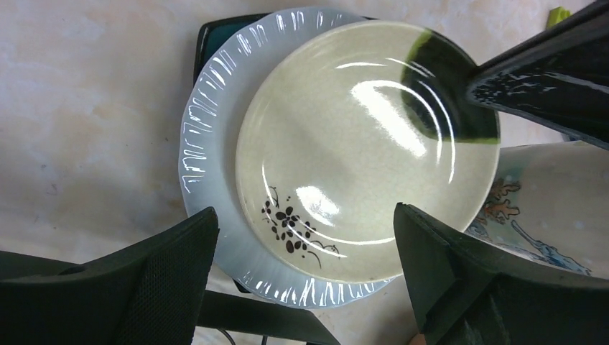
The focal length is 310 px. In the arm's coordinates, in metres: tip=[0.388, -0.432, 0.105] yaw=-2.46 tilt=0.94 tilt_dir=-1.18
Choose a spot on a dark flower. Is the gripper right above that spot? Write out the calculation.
Dark flower: at (289, 246)
Where the gripper would land: (288, 206)
Offset right in the picture ≈ 0.001 m
Offset up in the picture ≈ -0.023 m
Picture right, in the arm's axes = (cos(yaw), sin(yaw)) = (cos(-2.46), sin(-2.46)) = (-0.777, -0.630)
Picture up, in the arm's axes = (-sin(yaw), cos(yaw)) = (0.630, -0.777)
Move = offset right · picture right + offset up · picture up = 0.001 · (-0.777, -0.630) + (-0.023) · (0.630, -0.777) = (-0.015, 0.017) m
Goal = tip + move = (0.388, -0.432) + (-0.015, 0.017) = (0.373, -0.415) m
Distance to move = √((-0.015)² + 0.017²) = 0.023 m
Lined up (within 0.02 m)? 0.023 ≥ 0.02, so no
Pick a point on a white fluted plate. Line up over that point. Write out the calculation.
White fluted plate: at (215, 144)
Where the gripper would land: (288, 206)
Offset right in the picture ≈ -0.041 m
Offset up in the picture ≈ 0.034 m
Picture right, in the arm's axes = (cos(yaw), sin(yaw)) = (cos(-2.46), sin(-2.46)) = (-0.777, -0.630)
Picture up, in the arm's axes = (-sin(yaw), cos(yaw)) = (0.630, -0.777)
Move = offset right · picture right + offset up · picture up = -0.041 · (-0.777, -0.630) + 0.034 · (0.630, -0.777) = (0.053, -0.001) m
Goal = tip + move = (0.388, -0.432) + (0.053, -0.001) = (0.441, -0.433) m
Distance to move = √(0.053² + (-0.001)²) = 0.053 m
Lined up to begin with (within 0.02 m)? 0.053 ≥ 0.02, so no
